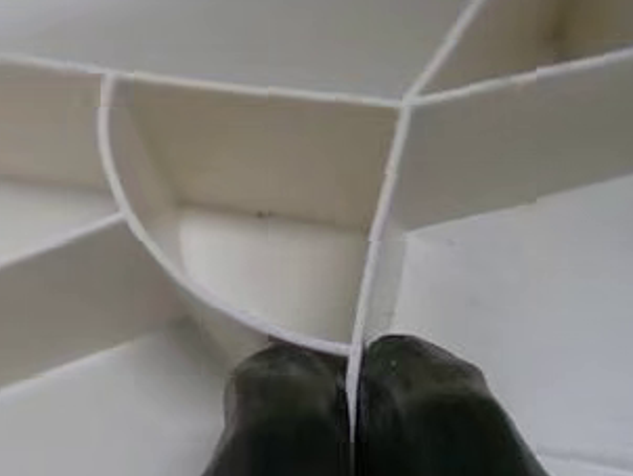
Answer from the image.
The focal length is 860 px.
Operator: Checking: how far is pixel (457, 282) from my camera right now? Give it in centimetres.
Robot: 12.2cm.
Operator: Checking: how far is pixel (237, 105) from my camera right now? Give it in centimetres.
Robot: 11.3cm.
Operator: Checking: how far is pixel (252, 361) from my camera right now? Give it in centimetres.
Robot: 8.7cm.
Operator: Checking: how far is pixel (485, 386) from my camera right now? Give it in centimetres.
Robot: 8.2cm.
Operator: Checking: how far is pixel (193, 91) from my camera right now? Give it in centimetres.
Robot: 11.4cm.
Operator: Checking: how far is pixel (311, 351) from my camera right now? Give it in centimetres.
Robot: 9.2cm.
